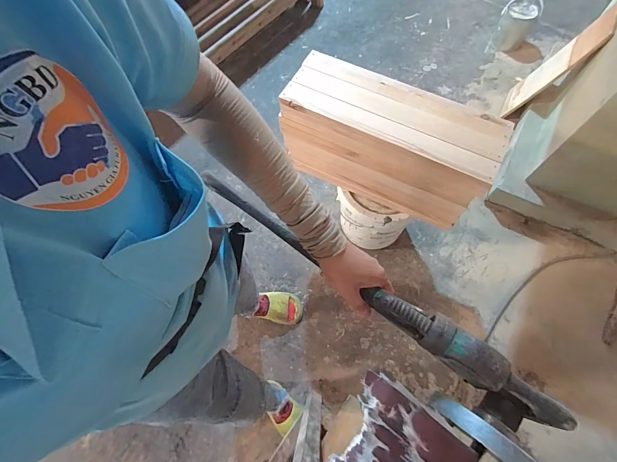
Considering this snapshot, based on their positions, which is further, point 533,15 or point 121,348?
point 533,15

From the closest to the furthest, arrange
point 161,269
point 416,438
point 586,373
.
point 161,269 < point 416,438 < point 586,373

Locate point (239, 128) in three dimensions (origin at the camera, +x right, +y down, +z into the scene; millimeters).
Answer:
(-67, -101, 310)

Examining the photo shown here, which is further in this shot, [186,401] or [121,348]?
[186,401]

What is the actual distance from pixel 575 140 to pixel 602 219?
0.362 m

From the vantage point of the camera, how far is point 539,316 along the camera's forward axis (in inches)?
48.14

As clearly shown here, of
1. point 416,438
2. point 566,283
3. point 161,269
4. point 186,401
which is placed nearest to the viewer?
point 161,269

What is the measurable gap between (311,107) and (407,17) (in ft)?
5.192

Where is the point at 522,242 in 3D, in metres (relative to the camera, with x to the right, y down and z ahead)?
(0.904, 0.047, 1.316)

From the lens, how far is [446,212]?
0.853 meters

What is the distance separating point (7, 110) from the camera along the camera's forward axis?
124 mm

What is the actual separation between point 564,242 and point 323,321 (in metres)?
1.040

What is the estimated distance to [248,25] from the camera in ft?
6.455

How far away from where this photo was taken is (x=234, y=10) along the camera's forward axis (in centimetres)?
196.6

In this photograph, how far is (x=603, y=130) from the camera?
945mm

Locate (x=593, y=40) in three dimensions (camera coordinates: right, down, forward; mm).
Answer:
(1066, -711, 1143)

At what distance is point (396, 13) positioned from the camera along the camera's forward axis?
1.875m

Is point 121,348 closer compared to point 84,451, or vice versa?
point 121,348

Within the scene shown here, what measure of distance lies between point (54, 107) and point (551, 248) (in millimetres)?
1606

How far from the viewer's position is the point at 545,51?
70.36 inches

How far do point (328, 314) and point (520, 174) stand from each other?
1043 mm

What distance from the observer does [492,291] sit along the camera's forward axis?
4.059 ft

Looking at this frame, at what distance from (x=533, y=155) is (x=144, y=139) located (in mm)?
1652
